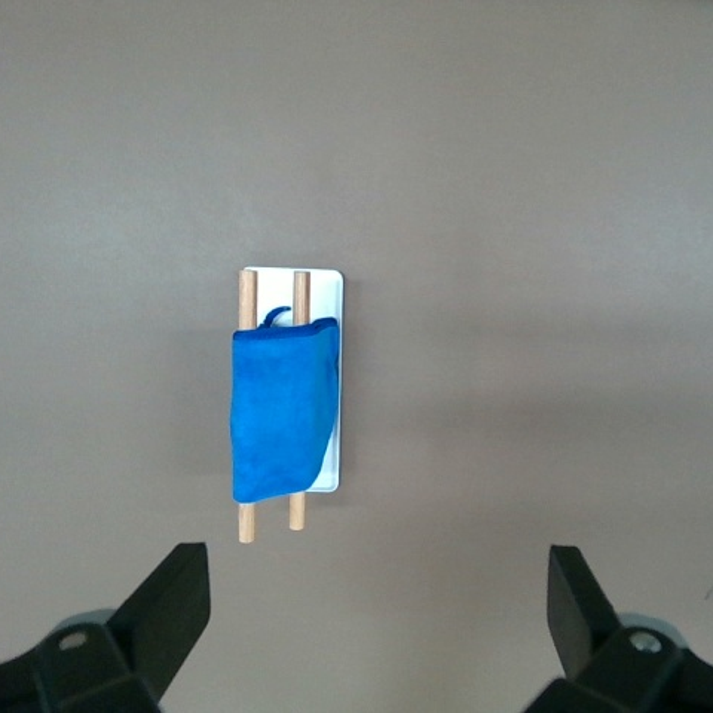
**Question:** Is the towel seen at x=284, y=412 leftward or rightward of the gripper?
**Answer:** left

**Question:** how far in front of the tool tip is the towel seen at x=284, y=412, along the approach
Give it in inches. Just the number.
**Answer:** 13.3

